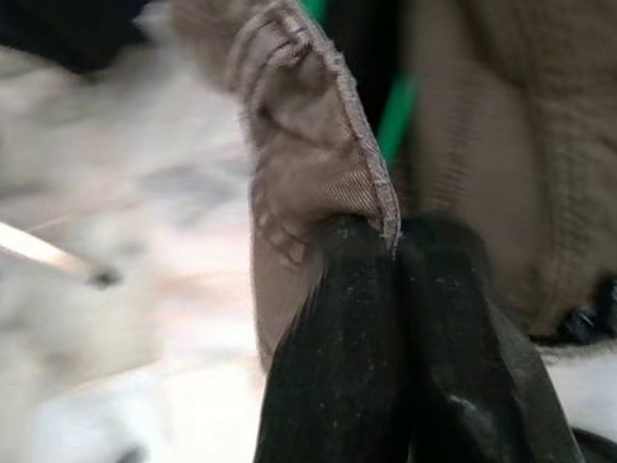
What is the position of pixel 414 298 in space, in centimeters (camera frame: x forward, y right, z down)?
(6.6, 1.4, 0.9)

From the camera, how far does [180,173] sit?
0.886 m

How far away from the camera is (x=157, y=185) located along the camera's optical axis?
895 mm

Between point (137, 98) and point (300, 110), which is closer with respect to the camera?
point (300, 110)

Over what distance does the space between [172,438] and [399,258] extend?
840 mm

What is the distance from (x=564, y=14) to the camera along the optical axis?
132 mm

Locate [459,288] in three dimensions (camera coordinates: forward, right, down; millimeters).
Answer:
(65, 20, 7)

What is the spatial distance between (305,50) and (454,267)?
0.163 ft

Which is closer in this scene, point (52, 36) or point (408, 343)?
point (408, 343)

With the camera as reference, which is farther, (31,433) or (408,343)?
(31,433)

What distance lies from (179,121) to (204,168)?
10.3 centimetres

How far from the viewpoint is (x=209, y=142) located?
87.9 centimetres

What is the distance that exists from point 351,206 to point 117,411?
86.9 cm

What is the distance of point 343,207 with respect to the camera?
90mm

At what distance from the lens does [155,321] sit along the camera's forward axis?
0.857m

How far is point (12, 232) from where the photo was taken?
799 mm

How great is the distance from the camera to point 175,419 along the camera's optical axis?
2.710ft

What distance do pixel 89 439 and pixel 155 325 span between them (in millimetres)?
203

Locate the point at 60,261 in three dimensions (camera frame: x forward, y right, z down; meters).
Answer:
(0.838, -0.389, 0.047)

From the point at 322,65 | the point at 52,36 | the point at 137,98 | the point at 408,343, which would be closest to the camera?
the point at 408,343

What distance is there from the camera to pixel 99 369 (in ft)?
2.845

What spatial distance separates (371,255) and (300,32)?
4.5cm

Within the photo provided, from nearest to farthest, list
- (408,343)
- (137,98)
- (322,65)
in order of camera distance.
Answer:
1. (408,343)
2. (322,65)
3. (137,98)
